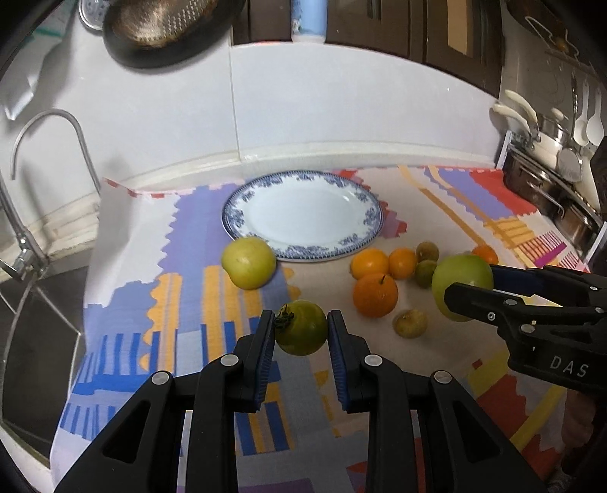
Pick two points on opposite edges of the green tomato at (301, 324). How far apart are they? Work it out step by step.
Real span ≈ 2.9 cm
Endpoints: (300, 356), (302, 299)
Span in the image = √((302 - 300)² + (356 - 299)²) = 57 px
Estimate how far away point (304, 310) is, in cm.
11.3
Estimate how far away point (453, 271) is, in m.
0.13
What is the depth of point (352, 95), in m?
0.33
